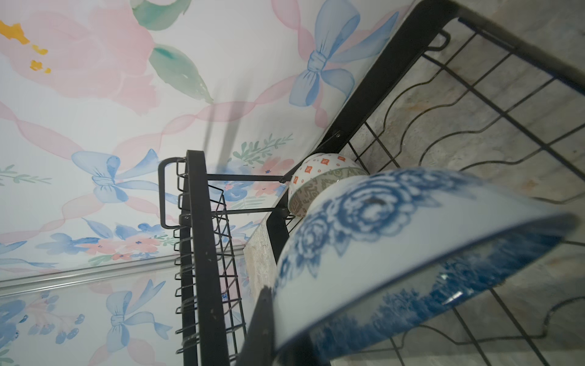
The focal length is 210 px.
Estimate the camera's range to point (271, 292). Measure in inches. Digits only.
3
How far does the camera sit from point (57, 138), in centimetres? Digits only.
29
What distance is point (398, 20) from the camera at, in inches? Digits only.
11
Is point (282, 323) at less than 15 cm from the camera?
Yes.
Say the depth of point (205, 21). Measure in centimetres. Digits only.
23
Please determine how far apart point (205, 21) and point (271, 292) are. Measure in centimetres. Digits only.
27
